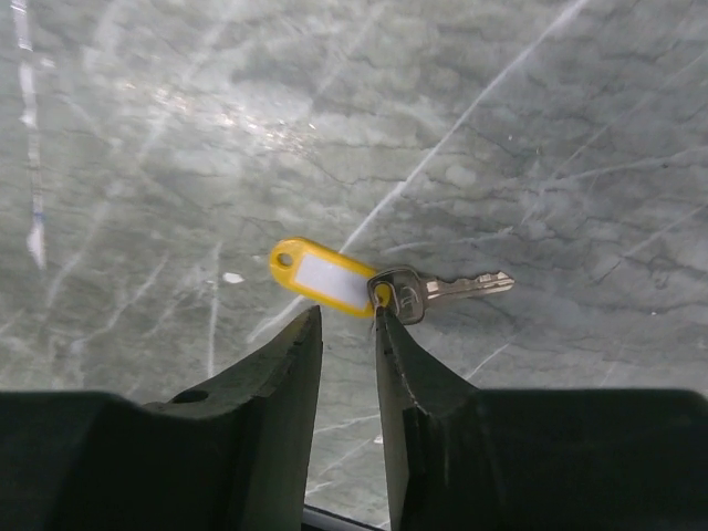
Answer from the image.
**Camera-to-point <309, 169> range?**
about 15.1 centimetres

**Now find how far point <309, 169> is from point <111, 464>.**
about 12.7 centimetres

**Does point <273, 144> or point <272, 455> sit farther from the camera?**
point <273, 144>

